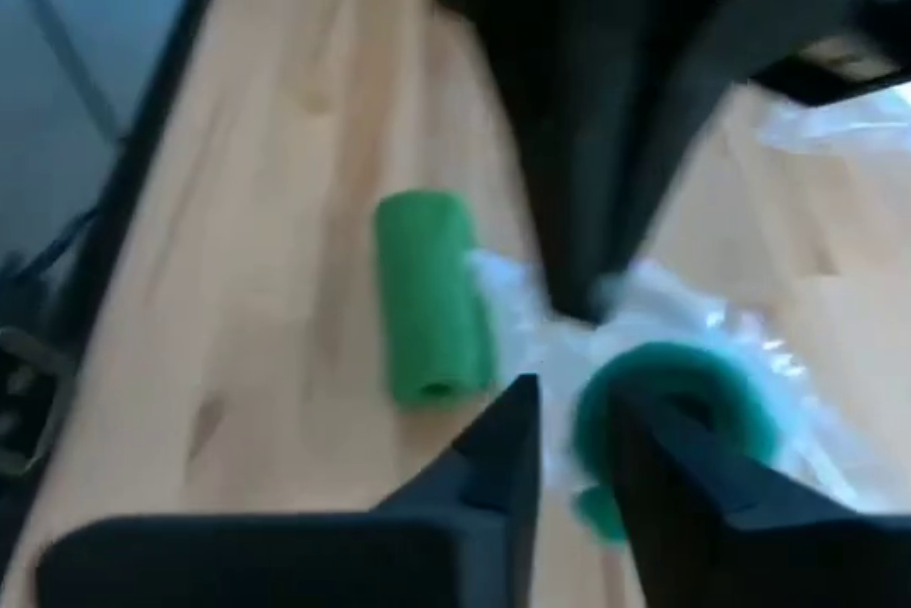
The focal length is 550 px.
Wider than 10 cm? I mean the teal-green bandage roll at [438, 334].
no
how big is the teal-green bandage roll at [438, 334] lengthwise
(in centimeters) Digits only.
10.6
